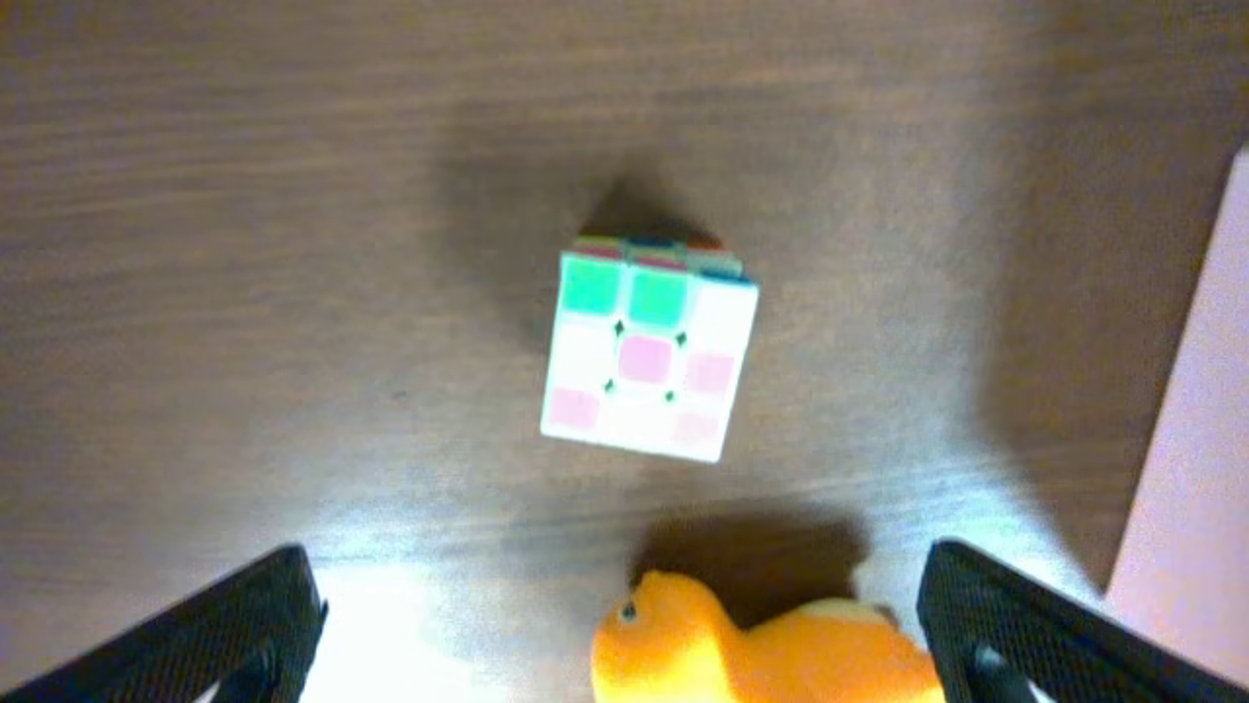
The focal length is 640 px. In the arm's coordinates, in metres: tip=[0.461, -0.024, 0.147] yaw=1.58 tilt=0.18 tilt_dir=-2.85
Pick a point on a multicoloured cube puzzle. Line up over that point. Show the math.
Multicoloured cube puzzle: at (656, 293)
Going straight down, the gripper lands at: (642, 375)
Error right in the image ≈ 0.004 m
Error up in the image ≈ 0.025 m
Image right, in the arm's axes = (cos(yaw), sin(yaw)) = (cos(1.58), sin(1.58)) = (-0.009, 1.000)
Image up, in the arm's axes = (-sin(yaw), cos(yaw)) = (-1.000, -0.009)
Move = error right × image right + error up × image up = 0.004 × (-0.009, 1.000) + 0.025 × (-1.000, -0.009) = (-0.025, 0.004) m
New position = tip + move = (0.461, -0.024) + (-0.025, 0.004) = (0.436, -0.020) m
Distance to move = √((-0.025)² + 0.004²) = 0.025 m
Already lined up (within 0.02 m)? 0.025 ≥ 0.02, so no
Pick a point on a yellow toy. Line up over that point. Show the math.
Yellow toy: at (826, 653)
Going straight down, the gripper lands at: (642, 375)
Error right in the image ≈ 0.071 m
Error up in the image ≈ -0.114 m
Image right, in the arm's axes = (cos(yaw), sin(yaw)) = (cos(1.58), sin(1.58)) = (-0.009, 1.000)
Image up, in the arm's axes = (-sin(yaw), cos(yaw)) = (-1.000, -0.009)
Move = error right × image right + error up × image up = 0.071 × (-0.009, 1.000) + (-0.114) × (-1.000, -0.009) = (0.113, 0.072) m
New position = tip + move = (0.461, -0.024) + (0.113, 0.072) = (0.574, 0.048) m
Distance to move = √(0.113² + 0.072²) = 0.134 m
Already lined up (within 0.02 m)? 0.134 ≥ 0.02, so no
